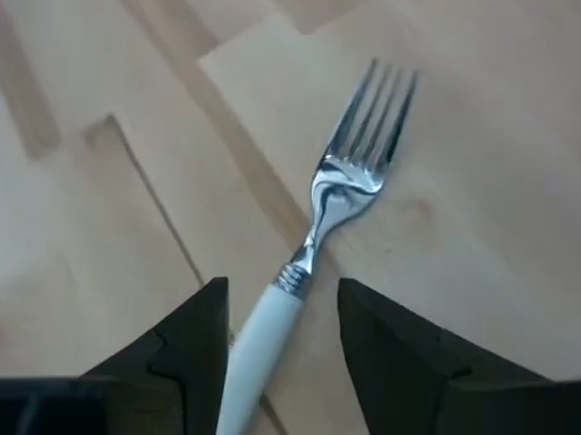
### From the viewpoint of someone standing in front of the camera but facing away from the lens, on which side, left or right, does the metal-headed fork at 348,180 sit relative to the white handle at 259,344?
right

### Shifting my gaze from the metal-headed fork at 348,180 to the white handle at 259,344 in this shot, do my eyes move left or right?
left

